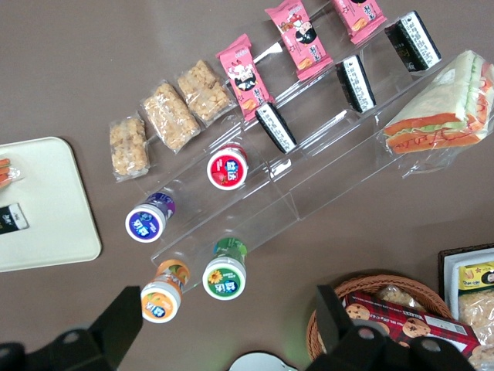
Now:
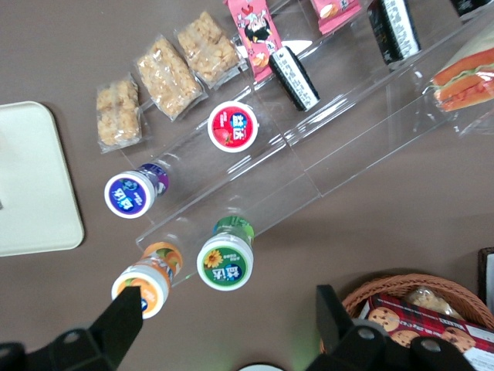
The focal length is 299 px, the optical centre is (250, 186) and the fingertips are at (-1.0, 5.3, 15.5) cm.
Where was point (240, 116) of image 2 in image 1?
[232, 162]
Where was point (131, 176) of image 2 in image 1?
[146, 210]
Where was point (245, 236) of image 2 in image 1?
[239, 256]
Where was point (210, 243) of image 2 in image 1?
[212, 264]
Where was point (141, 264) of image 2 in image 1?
[158, 281]
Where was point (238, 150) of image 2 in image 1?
[232, 188]
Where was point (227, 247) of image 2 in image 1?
[225, 268]
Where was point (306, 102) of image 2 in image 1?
[286, 147]
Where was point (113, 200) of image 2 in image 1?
[132, 229]
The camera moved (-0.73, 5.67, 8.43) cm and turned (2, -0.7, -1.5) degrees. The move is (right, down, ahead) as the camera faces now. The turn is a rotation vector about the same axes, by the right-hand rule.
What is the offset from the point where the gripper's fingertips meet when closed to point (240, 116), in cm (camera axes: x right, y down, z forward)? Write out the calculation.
Same point in image 1: (232, 162)
Lens distortion: small
Without the rotation = (232, 162) rotated by (-2, 0.7, 1.5) degrees = (236, 172)
Disparity in y = 172 - 116 = 56 px
Pixels from centre = 172 - 186 = -14 px
Depth = (focal length × move down - pixels from centre × move ahead) / disparity = (299 × 5.67 - (-14) × 8.43) / 56 = (1695.33 - (-118.02)) / 56 = 1813.35 / 56 = 32.4 cm
Right of the camera = (x - centre x) × depth / focal length = (240 - 250) × 32.4 / 299 = -1.1 cm
Down from the camera = (y - centre y) × depth / focal length = (116 - 186) × 32.4 / 299 = -7.6 cm
From the fingertips = (right, down, depth) - fingertips = (-1.1, -7.6, 32.4) - (-1.0, 5.3, 15.5) = (-0.1, -12.9, 16.9) cm
Would closing now pinch that exact spot? no
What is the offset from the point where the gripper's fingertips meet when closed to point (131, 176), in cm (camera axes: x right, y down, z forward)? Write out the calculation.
Same point in image 1: (146, 210)
Lens distortion: small
Without the rotation = (146, 210) rotated by (-2, 0.7, 1.5) degrees = (149, 218)
Disparity in y = 218 - 176 = 42 px
Pixels from centre = 218 - 186 = 32 px
Depth = (focal length × move down - pixels from centre × move ahead) / disparity = (299 × 5.67 - 32 × 8.43) / 42 = (1695.33 - 269.76) / 42 = 1425.57 / 42 = 33.9 cm
Right of the camera = (x - centre x) × depth / focal length = (131 - 250) × 33.9 / 299 = -13.5 cm
Down from the camera = (y - centre y) × depth / focal length = (176 - 186) × 33.9 / 299 = -1.1 cm
From the fingertips = (right, down, depth) - fingertips = (-13.5, -1.1, 33.9) - (-1.0, 5.3, 15.5) = (-12.5, -6.4, 18.4) cm
Would closing now pinch that exact spot? no
